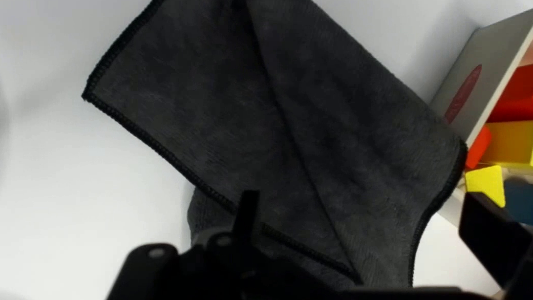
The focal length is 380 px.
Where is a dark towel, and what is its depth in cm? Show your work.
Pixel: (234, 77)
Edges: (139, 15), (413, 262)
Size in the image = sqrt((413 - 139)^2 + (262 - 15)^2) = 369 px
Real size ≈ 23.9 cm
Depth = focal length * real size / size in the image = 380 * 23.9 / 369 = 24.6 cm
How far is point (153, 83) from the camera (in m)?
0.228
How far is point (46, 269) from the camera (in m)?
0.222
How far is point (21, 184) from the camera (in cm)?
21.7
